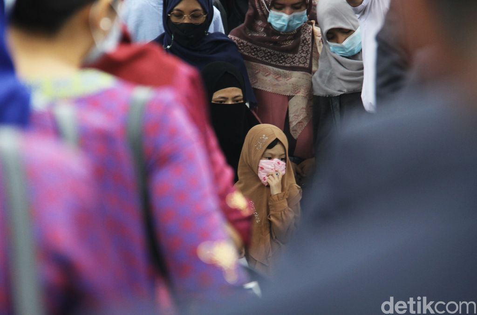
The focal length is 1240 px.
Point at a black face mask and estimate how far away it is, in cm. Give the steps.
Pixel: (187, 33)
Endpoints: (171, 31), (206, 34)
Size in pixels = sqrt((206 - 171)^2 + (34 - 31)^2) = 35 px
True size ≈ 12.2 cm
Depth = focal length * true size / size in pixels = 1240 * 12.2 / 35 = 432.2 cm
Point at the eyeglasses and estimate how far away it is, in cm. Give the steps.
Pixel: (191, 17)
Endpoints: (167, 16), (205, 18)
Size in pixels = sqrt((205 - 167)^2 + (18 - 16)^2) = 38 px
True size ≈ 12.7 cm
Depth = focal length * true size / size in pixels = 1240 * 12.7 / 38 = 414.4 cm
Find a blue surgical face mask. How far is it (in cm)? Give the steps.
Pixel: (287, 20)
Endpoints: (268, 21), (307, 19)
Size in pixels = sqrt((307 - 268)^2 + (21 - 19)^2) = 39 px
True size ≈ 14.2 cm
Depth = focal length * true size / size in pixels = 1240 * 14.2 / 39 = 451.5 cm
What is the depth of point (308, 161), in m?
4.295
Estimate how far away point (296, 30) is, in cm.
446.9
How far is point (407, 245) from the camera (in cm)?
185.8
